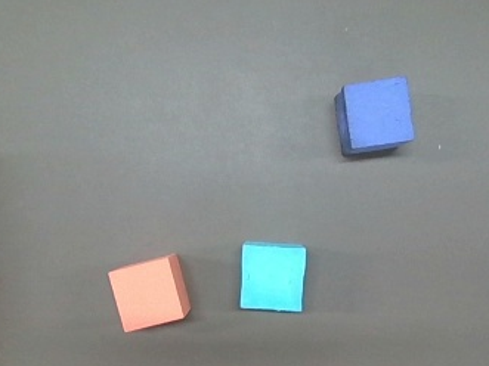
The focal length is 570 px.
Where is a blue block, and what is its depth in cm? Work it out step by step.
Position in the image: (272, 267)
Edges: (270, 310), (274, 244)
Size in the image = √((274 − 270)² + (310 − 244)²) = 66 px
Physical size ≈ 6.3 cm
Distance = focal length × physical size ÷ size in the image = 570 × 6.3 ÷ 66 = 54.4 cm
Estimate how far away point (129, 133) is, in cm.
58.8
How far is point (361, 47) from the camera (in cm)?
57.5
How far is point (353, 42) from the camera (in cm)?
57.4
